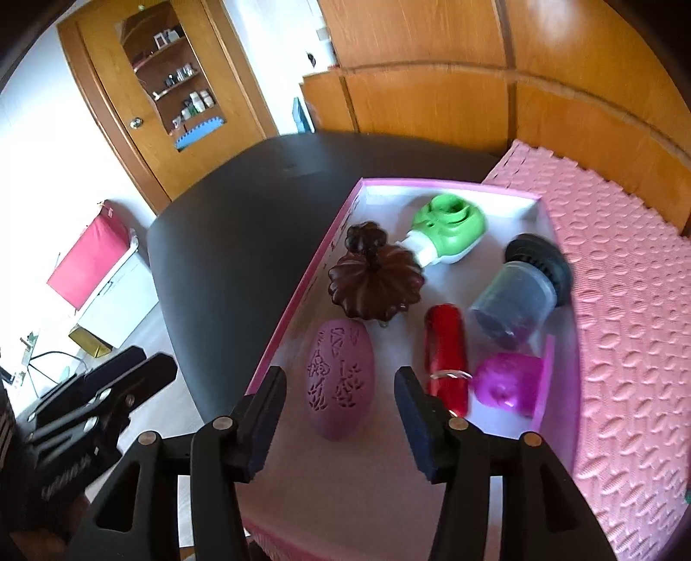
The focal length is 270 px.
In reality, the purple oval shell at x=339, y=388 is 3.8 cm wide.
The camera sees the purple oval shell at x=339, y=388 at a depth of 13.8 cm.
